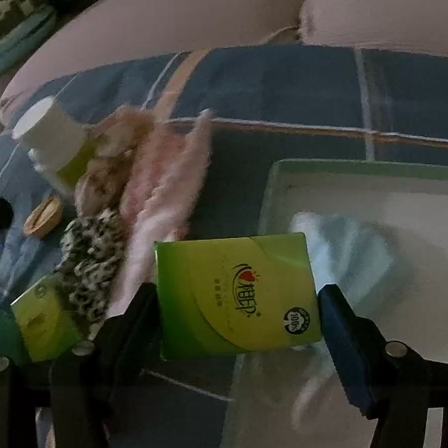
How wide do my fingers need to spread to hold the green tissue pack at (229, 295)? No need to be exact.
0.06 meters.
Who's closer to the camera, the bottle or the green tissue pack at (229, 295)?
The green tissue pack.
